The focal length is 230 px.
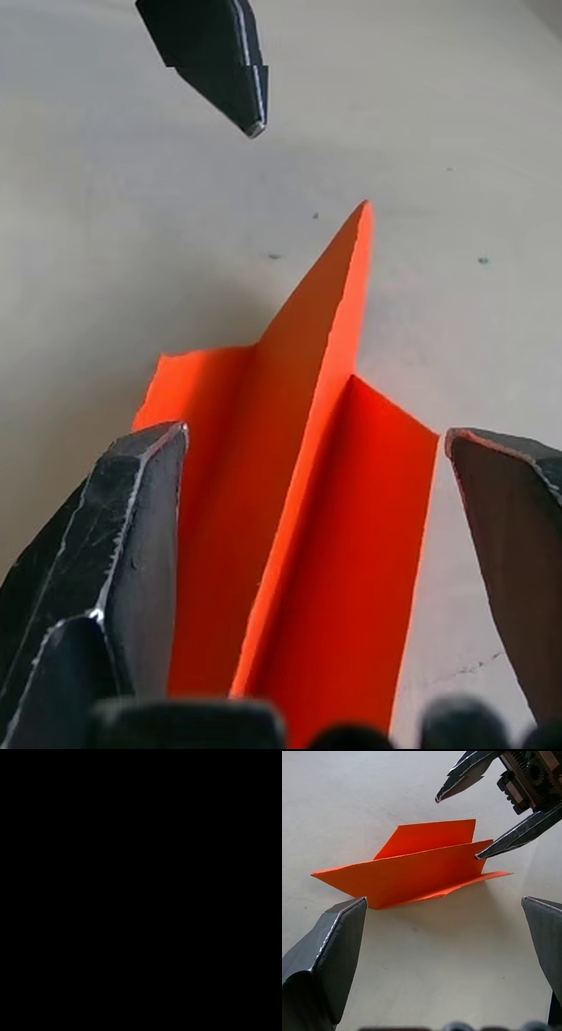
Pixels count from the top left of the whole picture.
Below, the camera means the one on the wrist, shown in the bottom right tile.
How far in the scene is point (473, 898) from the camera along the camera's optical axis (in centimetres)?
20.2

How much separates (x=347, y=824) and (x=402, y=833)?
0.193 feet

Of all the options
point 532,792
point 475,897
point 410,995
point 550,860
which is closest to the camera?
point 410,995

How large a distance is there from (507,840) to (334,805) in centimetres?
15.4

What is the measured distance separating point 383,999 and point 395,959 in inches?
0.99

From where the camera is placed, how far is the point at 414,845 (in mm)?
181

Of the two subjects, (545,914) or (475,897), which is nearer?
(545,914)

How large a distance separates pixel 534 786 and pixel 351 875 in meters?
0.144

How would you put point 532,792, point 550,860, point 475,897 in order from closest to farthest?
point 532,792 < point 475,897 < point 550,860

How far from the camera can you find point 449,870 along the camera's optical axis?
0.182 meters

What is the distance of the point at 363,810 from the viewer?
0.716 feet

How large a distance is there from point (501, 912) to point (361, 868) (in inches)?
5.09

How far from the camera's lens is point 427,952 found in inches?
6.31

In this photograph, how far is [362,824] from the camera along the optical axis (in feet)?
0.683

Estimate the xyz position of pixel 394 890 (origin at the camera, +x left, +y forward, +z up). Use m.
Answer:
(0.019, 0.162, 0.000)

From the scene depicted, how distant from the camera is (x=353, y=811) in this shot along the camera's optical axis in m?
0.213

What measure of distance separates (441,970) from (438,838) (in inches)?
3.98

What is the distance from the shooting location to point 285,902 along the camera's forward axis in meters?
0.146

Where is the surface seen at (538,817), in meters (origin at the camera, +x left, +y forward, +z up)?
(-0.080, 0.155, 0.051)

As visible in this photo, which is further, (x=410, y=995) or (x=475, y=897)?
(x=475, y=897)

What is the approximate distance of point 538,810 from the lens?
0.170m

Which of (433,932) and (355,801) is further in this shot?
(355,801)

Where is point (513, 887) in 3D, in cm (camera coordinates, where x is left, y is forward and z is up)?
(-9.3, 22.8, 0.4)
